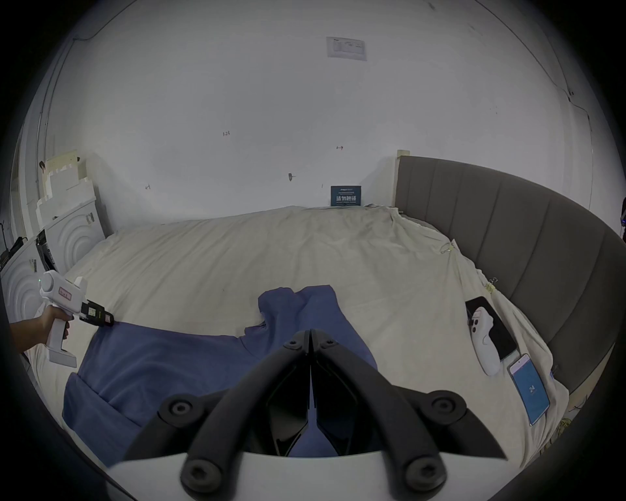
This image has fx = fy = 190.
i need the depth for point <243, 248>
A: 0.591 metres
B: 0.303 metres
A
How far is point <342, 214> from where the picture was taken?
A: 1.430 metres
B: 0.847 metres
B
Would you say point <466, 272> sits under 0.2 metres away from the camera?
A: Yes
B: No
B
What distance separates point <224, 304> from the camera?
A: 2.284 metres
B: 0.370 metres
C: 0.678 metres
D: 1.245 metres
B
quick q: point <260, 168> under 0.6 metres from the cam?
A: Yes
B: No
B
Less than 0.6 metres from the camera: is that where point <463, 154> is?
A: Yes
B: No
B
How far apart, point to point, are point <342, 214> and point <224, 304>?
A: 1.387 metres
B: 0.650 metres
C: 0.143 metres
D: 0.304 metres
B
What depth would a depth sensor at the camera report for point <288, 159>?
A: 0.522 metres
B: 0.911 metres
B
